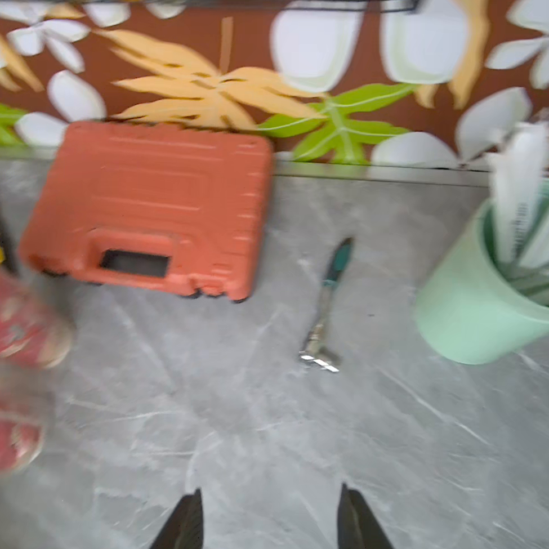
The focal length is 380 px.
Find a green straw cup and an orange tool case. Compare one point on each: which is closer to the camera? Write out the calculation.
Green straw cup: pixel (474, 317), depth ≈ 31.7 cm
Orange tool case: pixel (156, 197), depth ≈ 43.2 cm
Compare the depths: 31.7 < 43.2
Closer to the camera: green straw cup
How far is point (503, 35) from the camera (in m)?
0.347
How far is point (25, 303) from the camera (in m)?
0.351
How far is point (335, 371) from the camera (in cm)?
40.1
